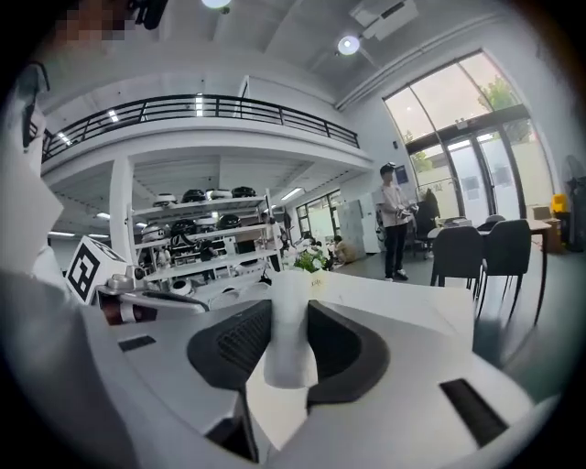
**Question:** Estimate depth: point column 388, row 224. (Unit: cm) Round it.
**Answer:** Somewhere near 175 cm.

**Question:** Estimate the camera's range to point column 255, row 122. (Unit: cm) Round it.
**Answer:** I'd say 185 cm.

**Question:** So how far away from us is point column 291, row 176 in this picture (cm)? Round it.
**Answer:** About 381 cm.

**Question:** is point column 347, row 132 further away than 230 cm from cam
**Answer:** Yes.

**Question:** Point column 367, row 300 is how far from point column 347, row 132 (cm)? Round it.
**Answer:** ~474 cm

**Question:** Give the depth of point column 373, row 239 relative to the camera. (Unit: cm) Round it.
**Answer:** About 352 cm from the camera.

